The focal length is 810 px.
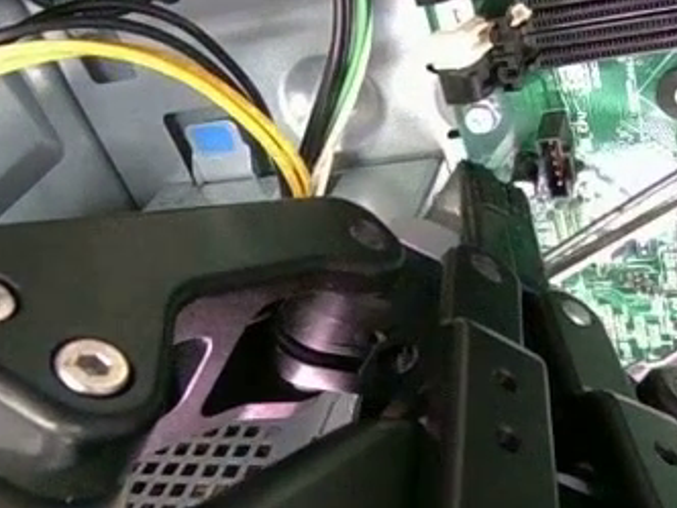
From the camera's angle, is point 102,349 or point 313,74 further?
point 313,74

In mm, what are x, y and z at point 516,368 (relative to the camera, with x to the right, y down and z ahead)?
(21, 14, 95)

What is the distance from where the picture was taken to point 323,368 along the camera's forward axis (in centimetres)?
11.3

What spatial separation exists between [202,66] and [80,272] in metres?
0.073

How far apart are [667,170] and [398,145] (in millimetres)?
65

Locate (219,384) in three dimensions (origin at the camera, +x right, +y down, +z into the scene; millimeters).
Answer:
(-15, 17, 106)

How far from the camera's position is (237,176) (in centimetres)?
22.5

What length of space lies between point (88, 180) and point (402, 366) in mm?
156

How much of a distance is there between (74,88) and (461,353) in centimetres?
17.0

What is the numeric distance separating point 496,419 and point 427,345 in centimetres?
2.1

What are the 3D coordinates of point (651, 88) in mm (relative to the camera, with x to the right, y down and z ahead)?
(64, -34, 161)

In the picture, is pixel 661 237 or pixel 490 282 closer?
pixel 490 282

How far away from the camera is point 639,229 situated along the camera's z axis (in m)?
0.175

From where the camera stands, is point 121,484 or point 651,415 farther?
point 651,415

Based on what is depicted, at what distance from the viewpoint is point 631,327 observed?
200 millimetres

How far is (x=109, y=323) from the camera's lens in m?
0.079

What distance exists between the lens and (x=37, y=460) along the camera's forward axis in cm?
7.0

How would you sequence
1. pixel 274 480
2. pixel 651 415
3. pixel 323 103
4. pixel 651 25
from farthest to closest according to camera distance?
pixel 323 103
pixel 651 25
pixel 651 415
pixel 274 480

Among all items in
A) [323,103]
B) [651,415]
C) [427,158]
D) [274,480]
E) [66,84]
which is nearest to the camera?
[274,480]

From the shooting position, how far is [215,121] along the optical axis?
21.8cm

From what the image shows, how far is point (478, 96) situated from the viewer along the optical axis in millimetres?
153

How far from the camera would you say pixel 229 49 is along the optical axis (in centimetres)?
20.3
